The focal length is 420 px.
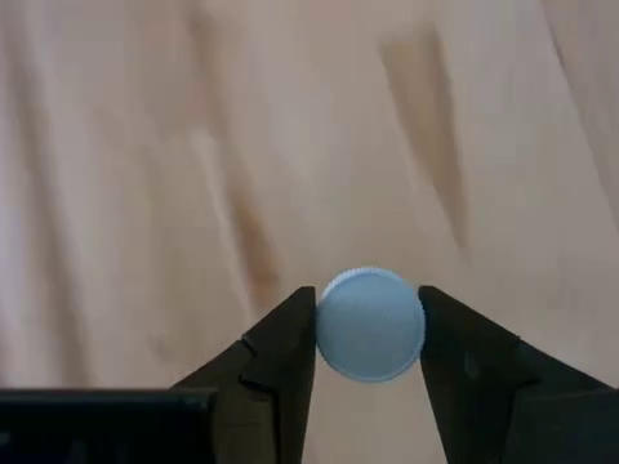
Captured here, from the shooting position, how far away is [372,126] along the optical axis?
202 mm

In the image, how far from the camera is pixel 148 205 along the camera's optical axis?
0.701ft

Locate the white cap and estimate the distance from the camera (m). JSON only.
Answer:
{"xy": [329, 328], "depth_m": 0.099}

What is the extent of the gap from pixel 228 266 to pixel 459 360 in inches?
5.75

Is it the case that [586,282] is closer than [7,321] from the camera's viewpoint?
Yes

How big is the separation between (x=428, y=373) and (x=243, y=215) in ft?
0.442

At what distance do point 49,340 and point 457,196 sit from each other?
0.702ft

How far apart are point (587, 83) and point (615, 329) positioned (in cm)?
11.6

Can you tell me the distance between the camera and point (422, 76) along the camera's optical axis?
20.0 centimetres

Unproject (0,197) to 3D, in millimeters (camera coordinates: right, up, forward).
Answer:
(-160, 18, 224)

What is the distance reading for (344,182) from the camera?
20.2 centimetres

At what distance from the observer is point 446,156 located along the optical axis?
19.6cm

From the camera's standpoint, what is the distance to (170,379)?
0.206 metres

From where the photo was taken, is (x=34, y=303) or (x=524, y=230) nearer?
(x=524, y=230)

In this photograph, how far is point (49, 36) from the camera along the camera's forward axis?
8.92 inches

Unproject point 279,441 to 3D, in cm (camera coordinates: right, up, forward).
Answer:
(-0.4, -3.1, 6.2)

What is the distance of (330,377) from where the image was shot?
197mm
